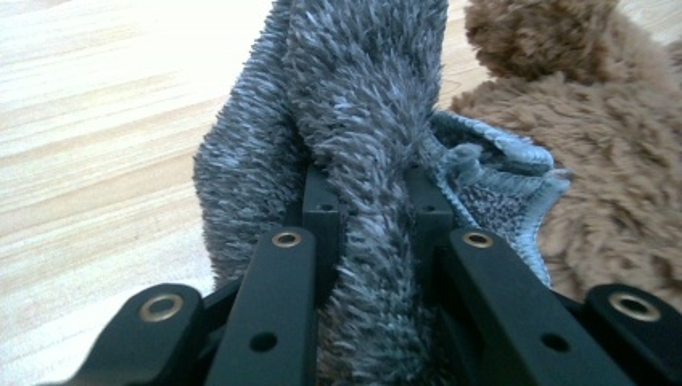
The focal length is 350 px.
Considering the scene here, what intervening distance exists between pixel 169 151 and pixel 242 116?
114mm

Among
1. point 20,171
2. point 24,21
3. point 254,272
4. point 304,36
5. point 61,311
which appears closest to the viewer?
point 254,272

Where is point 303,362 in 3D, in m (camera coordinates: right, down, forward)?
(-0.005, 0.023, 0.047)

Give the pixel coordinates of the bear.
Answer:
(610, 161)

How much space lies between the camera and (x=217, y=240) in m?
0.12

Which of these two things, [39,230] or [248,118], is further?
[39,230]

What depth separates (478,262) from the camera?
68mm

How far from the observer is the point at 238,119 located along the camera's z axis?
11.5 cm

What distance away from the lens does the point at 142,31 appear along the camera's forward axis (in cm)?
24.8

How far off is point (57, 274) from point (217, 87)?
5.48 inches

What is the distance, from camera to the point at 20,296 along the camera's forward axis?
0.530ft

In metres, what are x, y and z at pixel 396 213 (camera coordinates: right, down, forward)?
(0.014, 0.005, 0.086)

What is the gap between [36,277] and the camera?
0.546 ft

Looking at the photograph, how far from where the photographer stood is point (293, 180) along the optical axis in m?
0.12

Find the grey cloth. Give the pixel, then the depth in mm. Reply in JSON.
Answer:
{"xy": [362, 121], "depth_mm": 94}

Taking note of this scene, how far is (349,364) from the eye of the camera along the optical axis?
0.261ft

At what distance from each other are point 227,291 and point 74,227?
0.15 meters

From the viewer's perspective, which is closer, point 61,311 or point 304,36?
point 304,36
